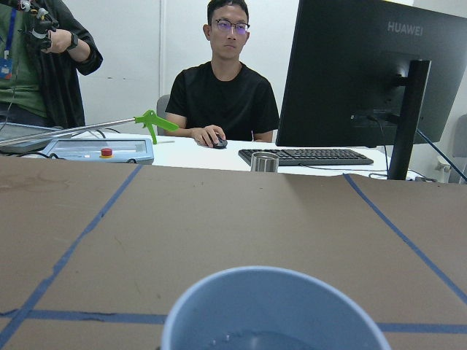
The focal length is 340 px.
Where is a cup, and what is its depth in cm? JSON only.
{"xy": [265, 162], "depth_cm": 69.6}
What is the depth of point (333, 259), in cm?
38.1
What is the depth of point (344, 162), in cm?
110.3
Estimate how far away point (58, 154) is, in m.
0.902
